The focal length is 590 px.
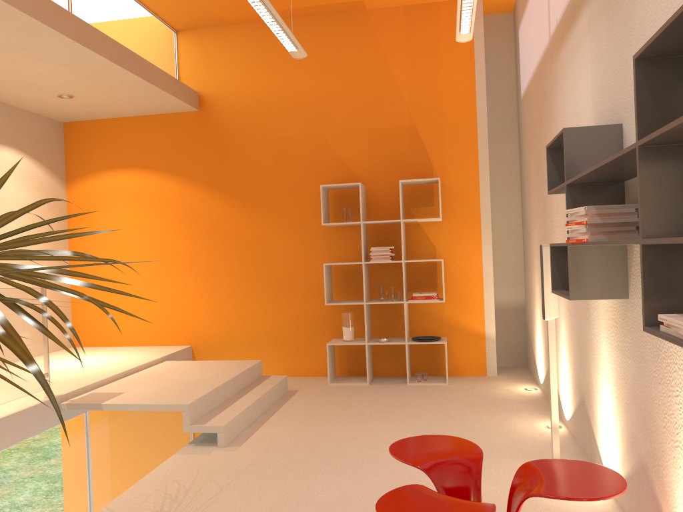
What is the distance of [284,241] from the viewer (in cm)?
638

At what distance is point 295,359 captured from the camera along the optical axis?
20.9ft

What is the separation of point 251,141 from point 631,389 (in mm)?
4774

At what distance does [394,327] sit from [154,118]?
11.6 ft

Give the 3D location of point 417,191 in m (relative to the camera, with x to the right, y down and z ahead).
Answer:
(0.78, -0.67, 6.12)

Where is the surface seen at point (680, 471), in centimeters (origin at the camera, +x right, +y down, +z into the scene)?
(122, 77, 213)

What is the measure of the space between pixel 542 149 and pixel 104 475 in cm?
451

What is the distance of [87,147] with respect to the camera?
6772 mm

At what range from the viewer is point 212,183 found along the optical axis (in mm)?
6514

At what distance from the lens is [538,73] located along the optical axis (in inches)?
191

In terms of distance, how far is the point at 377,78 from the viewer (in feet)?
20.3

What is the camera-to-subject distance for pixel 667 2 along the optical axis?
6.81 feet

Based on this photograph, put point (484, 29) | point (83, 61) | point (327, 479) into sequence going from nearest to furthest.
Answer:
point (327, 479) < point (83, 61) < point (484, 29)

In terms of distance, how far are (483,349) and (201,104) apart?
158 inches

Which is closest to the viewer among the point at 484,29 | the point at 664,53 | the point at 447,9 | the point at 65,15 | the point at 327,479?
the point at 664,53

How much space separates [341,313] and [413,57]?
278 cm

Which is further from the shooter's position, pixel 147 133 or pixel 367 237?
pixel 147 133

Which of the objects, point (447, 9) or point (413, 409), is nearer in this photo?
point (413, 409)

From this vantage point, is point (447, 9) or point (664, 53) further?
point (447, 9)

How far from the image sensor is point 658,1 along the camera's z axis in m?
2.16

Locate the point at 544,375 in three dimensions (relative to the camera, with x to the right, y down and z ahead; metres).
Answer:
(1.77, 1.04, 5.16)

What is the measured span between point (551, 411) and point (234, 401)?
8.12ft

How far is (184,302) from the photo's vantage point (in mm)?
6588
